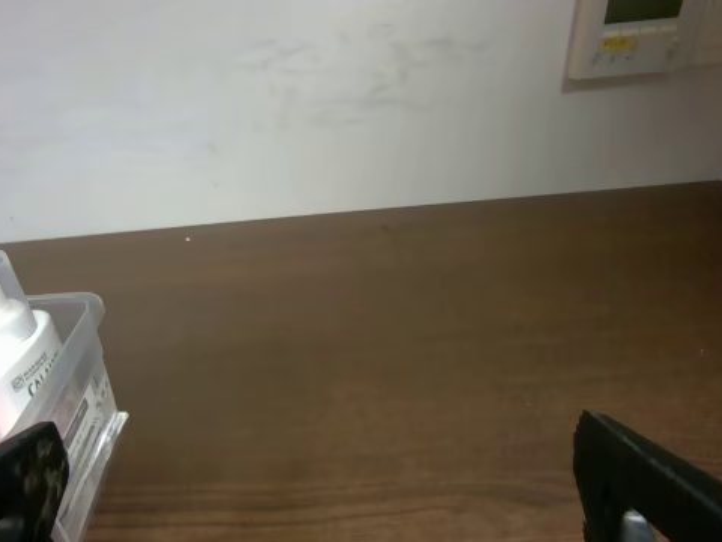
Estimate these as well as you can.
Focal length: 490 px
How far in front of the end effector tip, along its axis, is the white bottle?

About 5.1 inches

In which direction and by how much should the end effector translate sideways to align with the white bottle?

Left: 5.8 inches

What is the projected distance from the fingertips to the container at (x=74, y=386) along the approach direction?

About 5.3 inches

